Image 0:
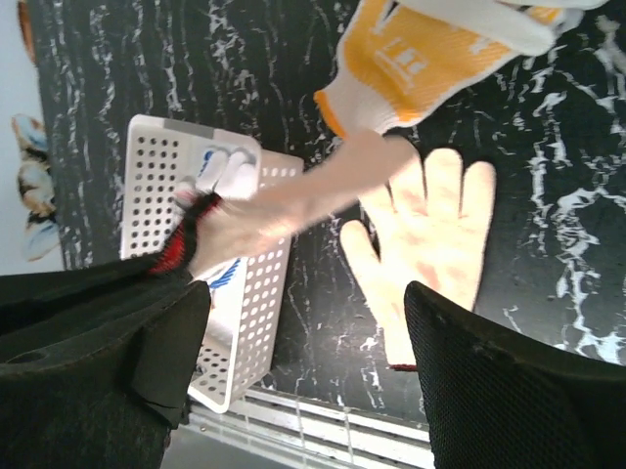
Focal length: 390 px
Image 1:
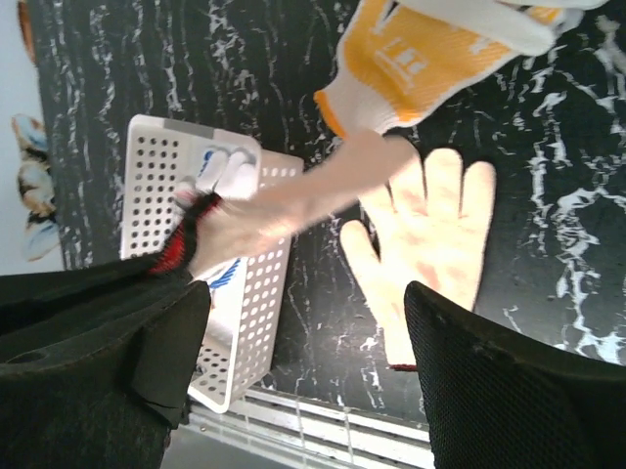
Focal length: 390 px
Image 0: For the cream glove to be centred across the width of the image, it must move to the left.
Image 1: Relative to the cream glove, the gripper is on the left.
